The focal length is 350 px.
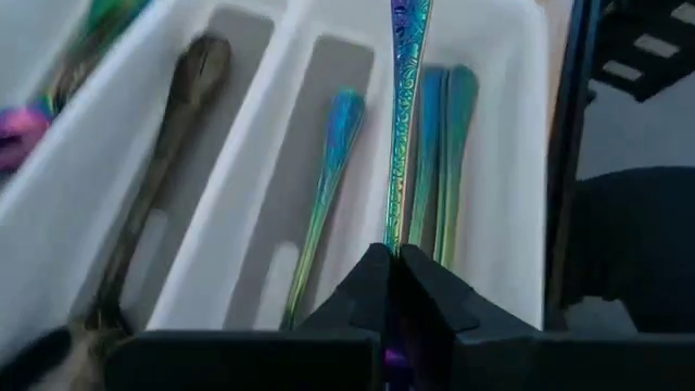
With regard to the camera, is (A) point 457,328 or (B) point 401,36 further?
(B) point 401,36

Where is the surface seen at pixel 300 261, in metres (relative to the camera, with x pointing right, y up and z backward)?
(-0.023, -0.029, -0.162)

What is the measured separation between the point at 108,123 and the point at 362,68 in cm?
13.0

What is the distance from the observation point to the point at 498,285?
0.457 feet

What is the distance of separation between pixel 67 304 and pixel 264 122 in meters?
0.111

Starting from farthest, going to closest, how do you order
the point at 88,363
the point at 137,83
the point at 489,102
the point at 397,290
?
the point at 489,102 > the point at 137,83 > the point at 88,363 > the point at 397,290

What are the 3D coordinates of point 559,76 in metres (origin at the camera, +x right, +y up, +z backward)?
(0.133, 0.078, -0.222)

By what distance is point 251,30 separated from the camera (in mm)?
201

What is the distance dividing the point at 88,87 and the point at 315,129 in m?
0.100

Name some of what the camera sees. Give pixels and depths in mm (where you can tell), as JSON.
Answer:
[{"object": "white tray", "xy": [510, 173], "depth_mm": 155}, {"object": "iridescent patterned handle", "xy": [404, 120]}, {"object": "dark spoon", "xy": [163, 173], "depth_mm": 160}]

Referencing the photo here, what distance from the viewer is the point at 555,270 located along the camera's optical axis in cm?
17.3

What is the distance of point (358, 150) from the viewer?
178 mm

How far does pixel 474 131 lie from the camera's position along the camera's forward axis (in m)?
0.191

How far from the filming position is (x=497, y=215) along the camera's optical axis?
0.502 feet

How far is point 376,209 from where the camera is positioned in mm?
162

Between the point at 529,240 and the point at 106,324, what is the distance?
6.42 inches

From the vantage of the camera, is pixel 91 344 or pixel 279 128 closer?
pixel 91 344

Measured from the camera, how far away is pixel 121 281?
0.145 m
